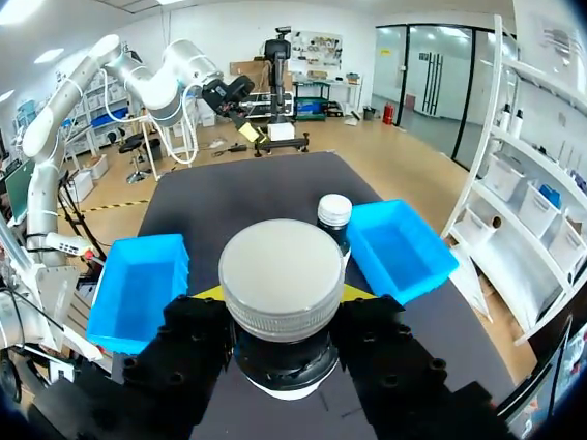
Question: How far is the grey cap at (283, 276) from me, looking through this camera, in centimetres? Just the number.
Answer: 7.1

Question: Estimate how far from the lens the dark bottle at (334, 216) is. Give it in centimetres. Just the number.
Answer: 24.7

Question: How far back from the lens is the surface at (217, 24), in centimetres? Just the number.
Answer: 262.3

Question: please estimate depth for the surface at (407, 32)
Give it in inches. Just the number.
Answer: 101.6

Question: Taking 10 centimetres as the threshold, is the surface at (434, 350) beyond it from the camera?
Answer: Yes.

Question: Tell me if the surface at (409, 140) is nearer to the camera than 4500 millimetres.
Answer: Yes.

